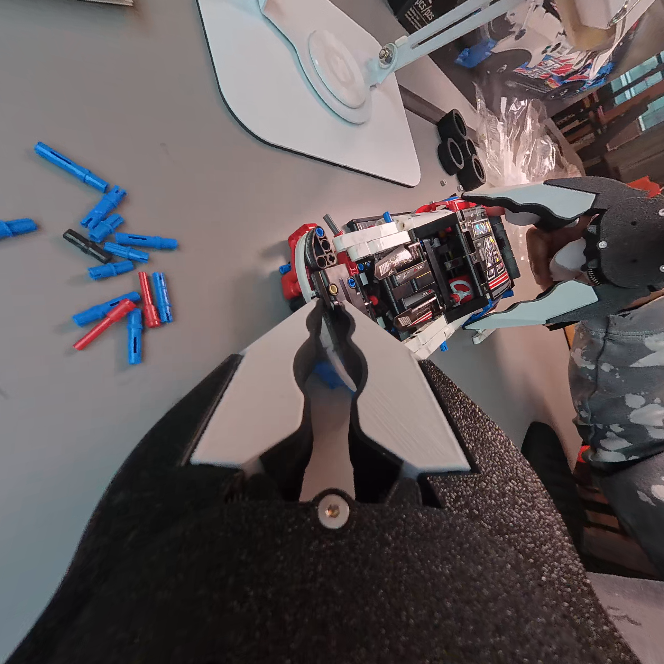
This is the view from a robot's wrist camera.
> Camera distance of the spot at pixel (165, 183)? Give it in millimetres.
Approximately 142 millimetres.
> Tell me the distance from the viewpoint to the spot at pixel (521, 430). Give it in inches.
Approximately 14.6 inches.
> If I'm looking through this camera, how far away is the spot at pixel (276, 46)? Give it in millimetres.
Approximately 205 millimetres.
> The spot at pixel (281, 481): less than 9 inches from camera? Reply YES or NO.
YES.
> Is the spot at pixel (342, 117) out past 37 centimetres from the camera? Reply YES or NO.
NO.
